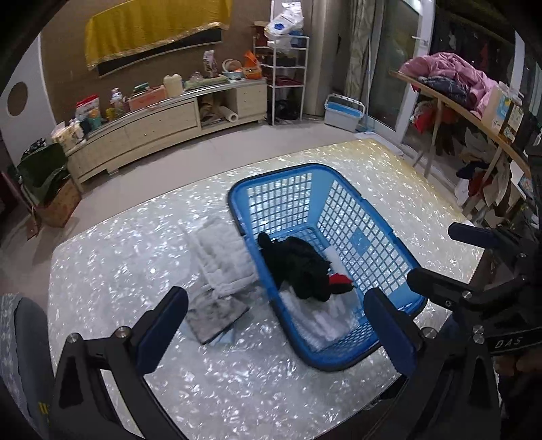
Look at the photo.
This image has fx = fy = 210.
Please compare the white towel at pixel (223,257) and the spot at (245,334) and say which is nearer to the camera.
spot at (245,334)

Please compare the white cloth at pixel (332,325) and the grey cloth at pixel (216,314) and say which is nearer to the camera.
white cloth

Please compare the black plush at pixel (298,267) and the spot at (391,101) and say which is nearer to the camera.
black plush at pixel (298,267)

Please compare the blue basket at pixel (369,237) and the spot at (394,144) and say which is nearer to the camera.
blue basket at pixel (369,237)

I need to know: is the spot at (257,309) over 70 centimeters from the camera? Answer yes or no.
no

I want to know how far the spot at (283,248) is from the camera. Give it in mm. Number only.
310

